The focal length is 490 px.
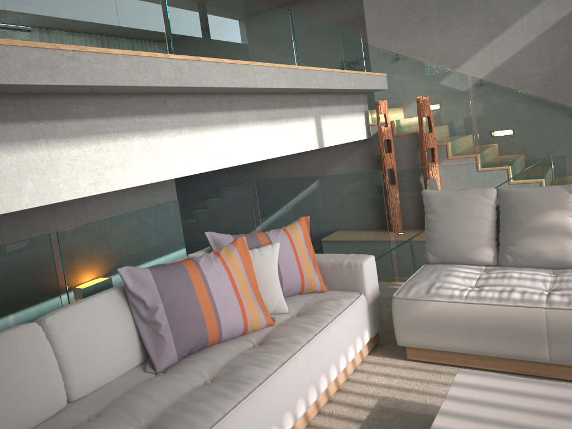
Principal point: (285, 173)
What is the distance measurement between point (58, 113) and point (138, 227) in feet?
4.20

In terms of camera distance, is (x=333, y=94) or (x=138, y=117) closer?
(x=138, y=117)

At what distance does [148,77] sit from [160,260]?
1617 millimetres

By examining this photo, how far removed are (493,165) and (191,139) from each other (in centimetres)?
226

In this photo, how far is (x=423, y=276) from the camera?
10.1 feet

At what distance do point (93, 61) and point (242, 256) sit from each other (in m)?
1.28

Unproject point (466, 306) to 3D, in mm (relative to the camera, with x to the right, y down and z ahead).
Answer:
(952, 706, 2602)

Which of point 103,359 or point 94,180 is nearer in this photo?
point 103,359

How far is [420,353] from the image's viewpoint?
9.21 feet

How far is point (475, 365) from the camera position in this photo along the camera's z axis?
2654 millimetres

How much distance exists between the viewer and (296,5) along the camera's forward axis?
11196mm

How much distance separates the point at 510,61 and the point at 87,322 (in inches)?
249

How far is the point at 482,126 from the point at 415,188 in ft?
7.10

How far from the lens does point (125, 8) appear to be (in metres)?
3.00

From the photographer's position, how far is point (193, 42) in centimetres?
349

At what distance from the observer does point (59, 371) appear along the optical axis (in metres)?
2.05

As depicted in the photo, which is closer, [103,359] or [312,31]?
[103,359]

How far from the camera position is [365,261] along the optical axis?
2.99 meters

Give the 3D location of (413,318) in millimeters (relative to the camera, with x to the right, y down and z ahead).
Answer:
(710, 814, 2759)

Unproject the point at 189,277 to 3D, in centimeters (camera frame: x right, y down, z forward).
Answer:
(-48, 51, 242)

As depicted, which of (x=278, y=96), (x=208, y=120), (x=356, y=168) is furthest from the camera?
(x=356, y=168)

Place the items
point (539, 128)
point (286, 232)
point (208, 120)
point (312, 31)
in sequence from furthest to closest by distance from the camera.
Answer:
point (539, 128), point (312, 31), point (208, 120), point (286, 232)

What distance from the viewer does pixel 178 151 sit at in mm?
3403
